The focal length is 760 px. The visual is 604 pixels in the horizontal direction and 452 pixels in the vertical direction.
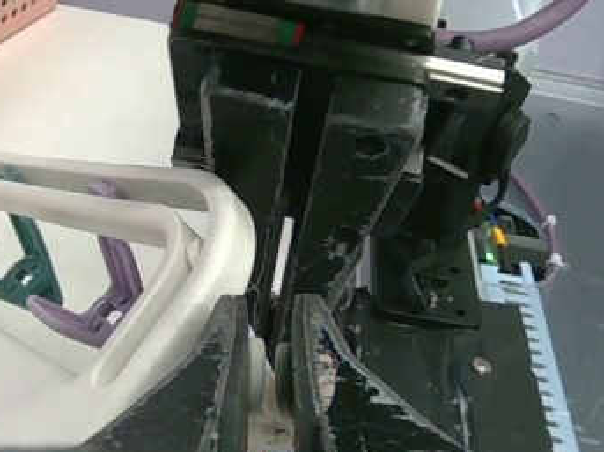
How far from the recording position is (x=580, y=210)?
621 millimetres

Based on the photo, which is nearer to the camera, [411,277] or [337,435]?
[337,435]

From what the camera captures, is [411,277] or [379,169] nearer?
[379,169]

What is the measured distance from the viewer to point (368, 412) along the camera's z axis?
89 mm

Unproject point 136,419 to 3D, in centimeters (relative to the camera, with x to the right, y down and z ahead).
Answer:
(-1.9, 2.2, 8.7)

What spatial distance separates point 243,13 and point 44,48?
1.804ft

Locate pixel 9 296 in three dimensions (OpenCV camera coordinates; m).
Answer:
(-0.095, 0.023, 0.246)

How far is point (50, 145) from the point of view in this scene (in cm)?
56.4

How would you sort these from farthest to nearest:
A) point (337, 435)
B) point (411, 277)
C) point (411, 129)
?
point (411, 277) > point (411, 129) > point (337, 435)

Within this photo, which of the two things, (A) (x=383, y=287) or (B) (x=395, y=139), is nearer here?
(B) (x=395, y=139)

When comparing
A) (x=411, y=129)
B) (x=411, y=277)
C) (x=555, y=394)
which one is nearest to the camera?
(x=411, y=129)

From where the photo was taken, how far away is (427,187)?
0.502 metres

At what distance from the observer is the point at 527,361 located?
47.7cm

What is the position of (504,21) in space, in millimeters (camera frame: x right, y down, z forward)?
(117, -119, 443)

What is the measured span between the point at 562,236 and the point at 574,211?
4.0cm

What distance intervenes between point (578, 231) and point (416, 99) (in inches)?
18.52

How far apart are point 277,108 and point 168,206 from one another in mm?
43

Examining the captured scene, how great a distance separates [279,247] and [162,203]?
0.033 m

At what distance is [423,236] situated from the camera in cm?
52.6

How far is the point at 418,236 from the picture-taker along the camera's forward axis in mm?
527

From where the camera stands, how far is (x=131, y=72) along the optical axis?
663mm

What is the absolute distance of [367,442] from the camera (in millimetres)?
78

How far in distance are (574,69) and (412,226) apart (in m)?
0.377
